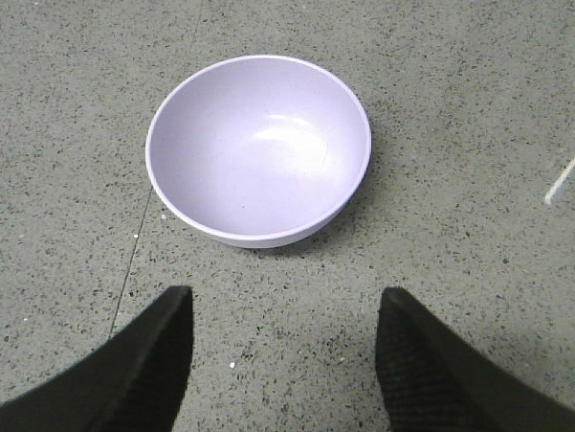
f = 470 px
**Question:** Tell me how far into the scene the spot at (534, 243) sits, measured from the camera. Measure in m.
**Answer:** 0.308

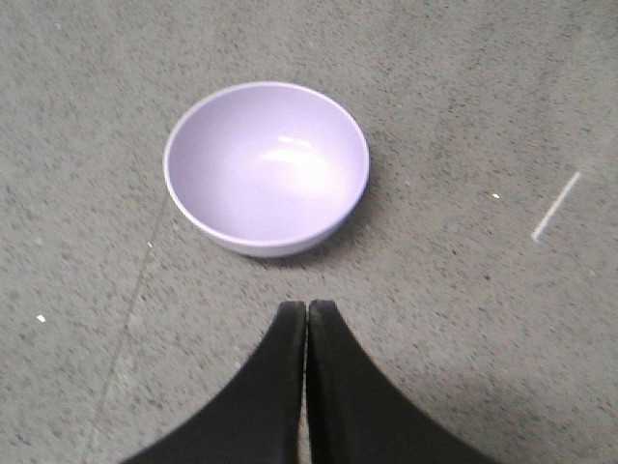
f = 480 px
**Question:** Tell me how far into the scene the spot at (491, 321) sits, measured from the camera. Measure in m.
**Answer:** 0.320

